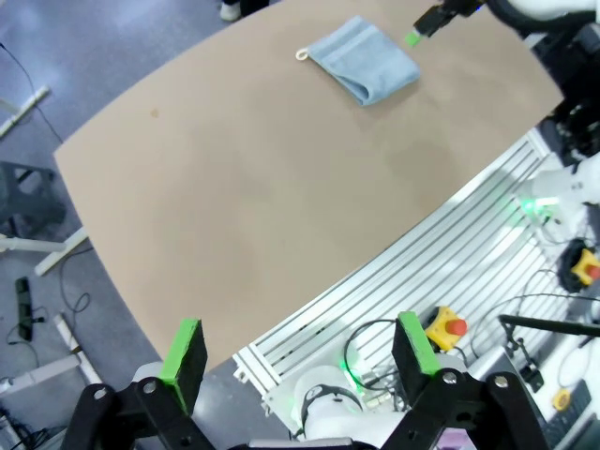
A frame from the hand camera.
Please compare the spot at pixel (134, 14) and the spot at pixel (72, 338) and say which is nearer to the camera.
Options: the spot at pixel (72, 338) | the spot at pixel (134, 14)

the spot at pixel (72, 338)

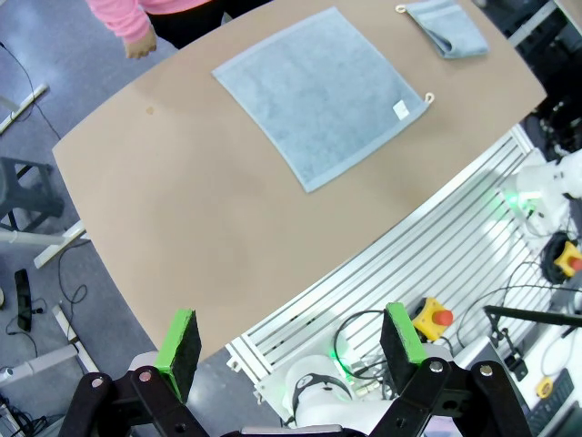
Please compare the spot at pixel (51, 327) and the spot at pixel (148, 149) and say which is nearer to the camera.
Options: the spot at pixel (148, 149) | the spot at pixel (51, 327)

the spot at pixel (148, 149)

